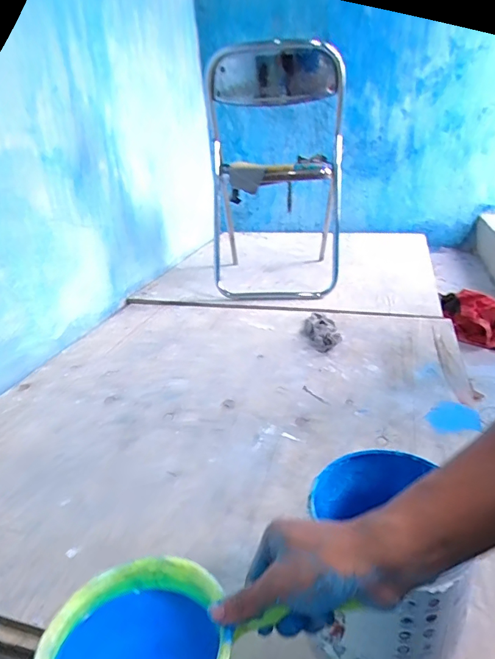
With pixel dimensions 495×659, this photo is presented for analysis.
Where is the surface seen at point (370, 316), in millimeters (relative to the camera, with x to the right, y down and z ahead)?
(358, -38, 1308)

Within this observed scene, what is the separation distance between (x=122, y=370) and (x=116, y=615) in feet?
2.643

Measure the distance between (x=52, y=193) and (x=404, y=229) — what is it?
5.021 ft

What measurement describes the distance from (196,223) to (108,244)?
0.541 m

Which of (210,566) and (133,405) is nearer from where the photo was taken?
(210,566)

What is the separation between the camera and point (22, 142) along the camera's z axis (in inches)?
41.56

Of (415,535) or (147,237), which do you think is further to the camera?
(147,237)

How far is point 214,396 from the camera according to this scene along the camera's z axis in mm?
1003

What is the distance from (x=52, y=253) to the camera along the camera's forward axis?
117.8cm

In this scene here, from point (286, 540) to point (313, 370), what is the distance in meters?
0.765

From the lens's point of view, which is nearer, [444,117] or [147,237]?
[147,237]

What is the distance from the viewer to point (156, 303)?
151.5cm

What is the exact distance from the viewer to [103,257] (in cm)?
140.4

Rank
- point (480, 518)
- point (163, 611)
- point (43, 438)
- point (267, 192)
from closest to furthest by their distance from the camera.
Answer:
point (480, 518) → point (163, 611) → point (43, 438) → point (267, 192)

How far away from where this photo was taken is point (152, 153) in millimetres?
1672

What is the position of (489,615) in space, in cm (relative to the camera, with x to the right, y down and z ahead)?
(29.4, 34.7, 54.5)

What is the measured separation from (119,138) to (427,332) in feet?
3.704

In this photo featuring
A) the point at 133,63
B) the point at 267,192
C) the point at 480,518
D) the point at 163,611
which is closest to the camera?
the point at 480,518

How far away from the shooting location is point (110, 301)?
1438 mm

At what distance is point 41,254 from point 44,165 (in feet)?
0.732

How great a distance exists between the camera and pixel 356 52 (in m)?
2.035

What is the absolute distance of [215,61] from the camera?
1.241 meters

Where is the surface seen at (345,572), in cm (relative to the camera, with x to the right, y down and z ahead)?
(6.4, 16.0, 29.6)
